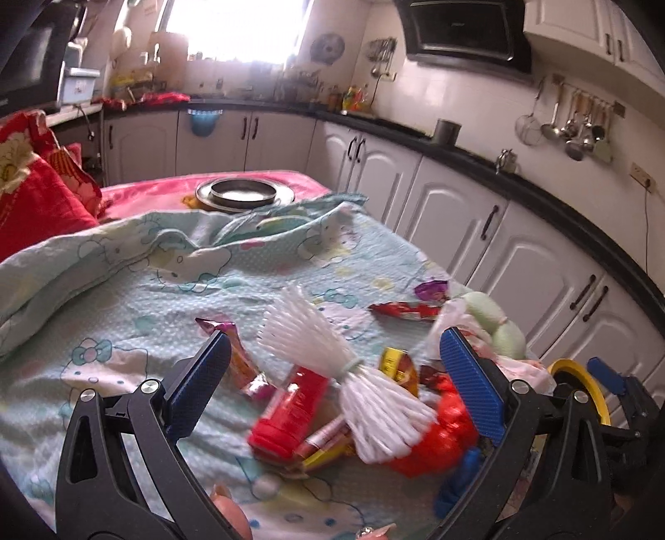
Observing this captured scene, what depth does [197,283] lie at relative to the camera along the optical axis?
0.836 feet

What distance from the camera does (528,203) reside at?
58.8cm

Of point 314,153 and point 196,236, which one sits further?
point 314,153

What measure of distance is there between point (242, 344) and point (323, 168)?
1.402 metres

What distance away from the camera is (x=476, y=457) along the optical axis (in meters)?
0.123

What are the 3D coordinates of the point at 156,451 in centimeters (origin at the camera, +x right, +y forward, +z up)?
(-4.2, 3.7, -4.4)

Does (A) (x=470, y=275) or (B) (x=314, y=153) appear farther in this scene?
(B) (x=314, y=153)

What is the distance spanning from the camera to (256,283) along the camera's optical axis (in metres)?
0.283

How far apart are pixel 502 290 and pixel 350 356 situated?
0.784m

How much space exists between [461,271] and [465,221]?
0.180 meters

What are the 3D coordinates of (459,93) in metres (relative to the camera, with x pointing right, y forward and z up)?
(0.764, 1.150, 1.035)

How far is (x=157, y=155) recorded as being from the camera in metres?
1.028

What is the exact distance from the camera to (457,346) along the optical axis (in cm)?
9.5

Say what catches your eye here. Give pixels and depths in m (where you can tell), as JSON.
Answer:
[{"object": "metal dish", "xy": [242, 195]}, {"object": "red plastic bag", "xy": [437, 440], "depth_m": 0.133}, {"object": "red tube", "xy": [291, 411], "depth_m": 0.154}, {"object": "cartoon-print cloth", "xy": [125, 291], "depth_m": 0.211}, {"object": "white foam net", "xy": [344, 365]}]

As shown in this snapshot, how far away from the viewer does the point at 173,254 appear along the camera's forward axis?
26.5 centimetres

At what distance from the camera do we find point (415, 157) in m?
0.931

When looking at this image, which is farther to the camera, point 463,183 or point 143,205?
point 463,183

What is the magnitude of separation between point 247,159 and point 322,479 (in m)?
1.512
